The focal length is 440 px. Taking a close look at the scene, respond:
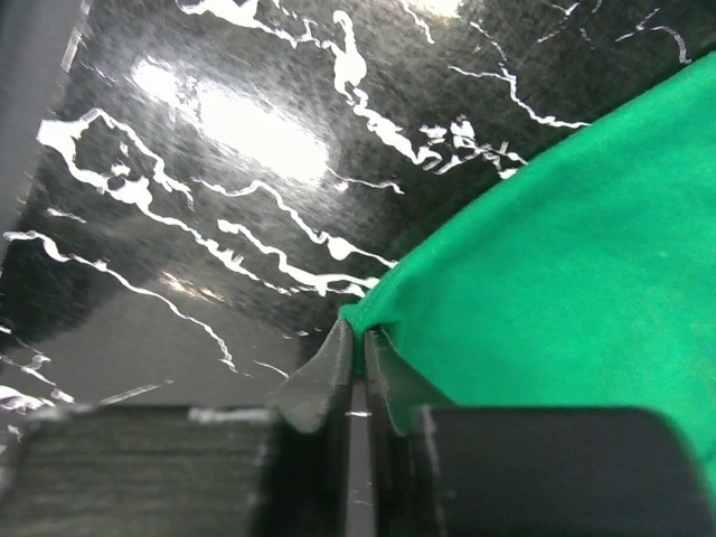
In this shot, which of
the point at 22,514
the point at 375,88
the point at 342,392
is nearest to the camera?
the point at 22,514

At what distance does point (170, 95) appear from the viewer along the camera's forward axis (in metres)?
0.137

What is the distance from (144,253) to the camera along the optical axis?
0.488ft

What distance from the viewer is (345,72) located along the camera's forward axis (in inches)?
5.30

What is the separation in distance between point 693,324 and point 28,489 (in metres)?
0.183

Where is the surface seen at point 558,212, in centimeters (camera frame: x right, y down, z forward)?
(6.3, -2.0, 14.0)

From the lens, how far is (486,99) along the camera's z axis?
0.445 ft

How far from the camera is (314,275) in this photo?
0.150 m

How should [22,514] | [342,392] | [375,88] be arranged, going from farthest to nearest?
[375,88]
[342,392]
[22,514]

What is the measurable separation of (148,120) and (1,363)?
10.6 cm

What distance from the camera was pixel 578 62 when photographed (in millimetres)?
133

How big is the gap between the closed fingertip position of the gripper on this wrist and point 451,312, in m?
0.033

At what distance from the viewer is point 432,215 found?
0.473 feet

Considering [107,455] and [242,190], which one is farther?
[242,190]

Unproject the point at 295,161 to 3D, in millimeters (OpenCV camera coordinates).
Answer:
(-21, -36, 141)

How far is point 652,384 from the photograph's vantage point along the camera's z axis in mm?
156

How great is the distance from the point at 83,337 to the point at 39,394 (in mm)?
30

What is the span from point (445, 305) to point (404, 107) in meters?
0.066

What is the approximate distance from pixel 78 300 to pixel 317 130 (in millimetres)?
103

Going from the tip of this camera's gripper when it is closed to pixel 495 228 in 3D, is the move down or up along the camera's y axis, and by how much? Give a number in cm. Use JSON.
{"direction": "up", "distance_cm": 3.4}

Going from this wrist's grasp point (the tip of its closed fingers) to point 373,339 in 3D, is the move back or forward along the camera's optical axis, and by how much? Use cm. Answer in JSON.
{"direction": "back", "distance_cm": 2.8}

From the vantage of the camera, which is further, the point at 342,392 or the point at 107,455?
the point at 342,392

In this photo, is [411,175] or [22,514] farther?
[411,175]

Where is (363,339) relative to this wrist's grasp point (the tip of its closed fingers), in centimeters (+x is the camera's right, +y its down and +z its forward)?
(0.2, 0.0, -1.8)

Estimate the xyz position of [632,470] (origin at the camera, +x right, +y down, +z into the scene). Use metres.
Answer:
(0.019, 0.014, 0.030)

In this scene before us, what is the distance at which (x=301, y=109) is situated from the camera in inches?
5.41
